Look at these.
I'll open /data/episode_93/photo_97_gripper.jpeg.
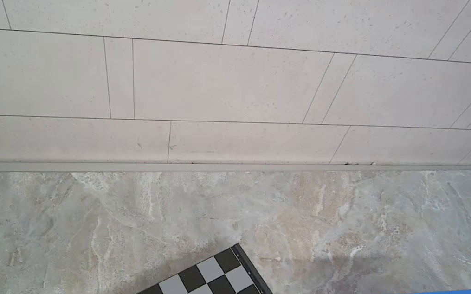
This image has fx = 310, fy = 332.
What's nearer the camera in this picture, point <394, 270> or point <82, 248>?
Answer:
Point <82, 248>
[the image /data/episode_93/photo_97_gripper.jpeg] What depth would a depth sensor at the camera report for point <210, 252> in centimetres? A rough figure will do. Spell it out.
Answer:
Forty-three centimetres
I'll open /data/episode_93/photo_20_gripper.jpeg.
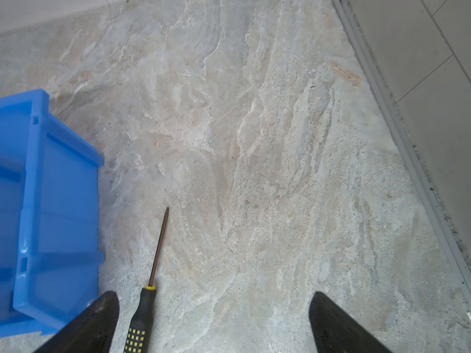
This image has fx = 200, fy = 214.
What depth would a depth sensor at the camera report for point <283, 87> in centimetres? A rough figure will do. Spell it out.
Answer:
Thirty-three centimetres
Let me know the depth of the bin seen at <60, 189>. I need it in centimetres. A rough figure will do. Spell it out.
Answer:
Twenty centimetres
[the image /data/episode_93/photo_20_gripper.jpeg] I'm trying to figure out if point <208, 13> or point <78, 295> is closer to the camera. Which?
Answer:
Point <78, 295>
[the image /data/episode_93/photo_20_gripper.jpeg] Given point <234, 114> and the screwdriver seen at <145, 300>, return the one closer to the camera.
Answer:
The screwdriver seen at <145, 300>
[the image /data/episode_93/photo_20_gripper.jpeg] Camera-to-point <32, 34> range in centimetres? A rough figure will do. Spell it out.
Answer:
Thirty-seven centimetres
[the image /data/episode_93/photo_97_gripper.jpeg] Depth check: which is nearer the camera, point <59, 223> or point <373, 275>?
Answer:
Point <59, 223>
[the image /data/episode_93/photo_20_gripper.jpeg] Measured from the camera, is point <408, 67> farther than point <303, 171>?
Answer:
Yes
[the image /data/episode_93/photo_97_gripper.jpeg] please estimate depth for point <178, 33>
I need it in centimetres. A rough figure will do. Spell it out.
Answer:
Forty-three centimetres
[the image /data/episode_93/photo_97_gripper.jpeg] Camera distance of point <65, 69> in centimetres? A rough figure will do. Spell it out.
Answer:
Forty-two centimetres
